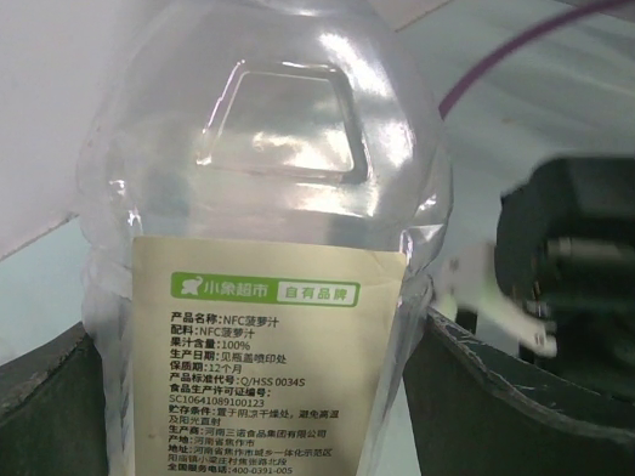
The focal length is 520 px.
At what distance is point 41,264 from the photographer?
2.050 ft

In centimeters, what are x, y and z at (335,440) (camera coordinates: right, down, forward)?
(0.4, 4.4, 11.4)

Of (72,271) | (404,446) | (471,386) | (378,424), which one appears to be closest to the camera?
(471,386)

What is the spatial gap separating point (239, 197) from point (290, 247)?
0.014 m

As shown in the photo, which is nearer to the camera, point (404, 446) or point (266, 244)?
point (266, 244)

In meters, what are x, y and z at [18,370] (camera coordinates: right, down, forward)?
(-0.054, 0.024, 0.089)

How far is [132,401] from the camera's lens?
0.105 metres

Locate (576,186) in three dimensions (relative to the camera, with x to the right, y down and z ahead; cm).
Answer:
(10.6, -2.1, 22.3)

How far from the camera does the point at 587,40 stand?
709 mm

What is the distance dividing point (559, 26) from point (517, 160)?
283 millimetres

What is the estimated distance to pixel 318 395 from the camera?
0.358ft

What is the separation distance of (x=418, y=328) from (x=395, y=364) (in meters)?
0.013

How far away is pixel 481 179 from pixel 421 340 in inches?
19.35

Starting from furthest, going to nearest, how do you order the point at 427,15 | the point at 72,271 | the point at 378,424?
the point at 427,15
the point at 72,271
the point at 378,424

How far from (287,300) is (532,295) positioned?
17.2 cm

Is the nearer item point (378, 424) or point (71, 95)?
point (378, 424)

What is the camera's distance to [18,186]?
0.627 meters

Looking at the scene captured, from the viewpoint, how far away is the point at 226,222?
0.097 metres

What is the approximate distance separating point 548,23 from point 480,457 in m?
0.803

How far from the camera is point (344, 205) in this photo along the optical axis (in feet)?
0.329

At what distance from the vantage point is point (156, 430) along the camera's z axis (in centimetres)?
10.7

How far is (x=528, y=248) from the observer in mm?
237

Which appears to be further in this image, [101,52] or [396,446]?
[101,52]
